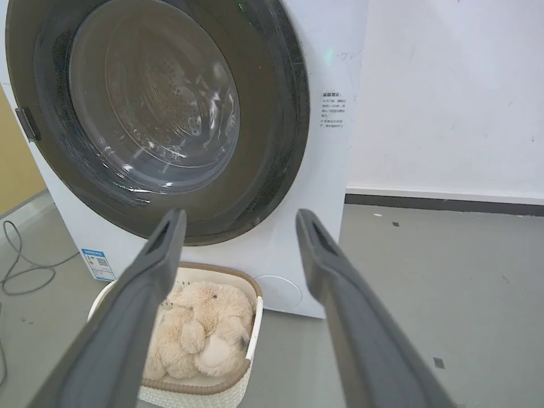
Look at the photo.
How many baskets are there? There is one basket.
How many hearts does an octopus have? An octopus has three hearts.
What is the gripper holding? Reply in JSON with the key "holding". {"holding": null}
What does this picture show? A gripper points toward a white front-loading washing machine with a basket of fluffy beige items on the grey floor in front of it.
Can you tell me whether the white washing machine @ (327, 186) or the point at (275, 60) is closer to the camera? point at (275, 60)
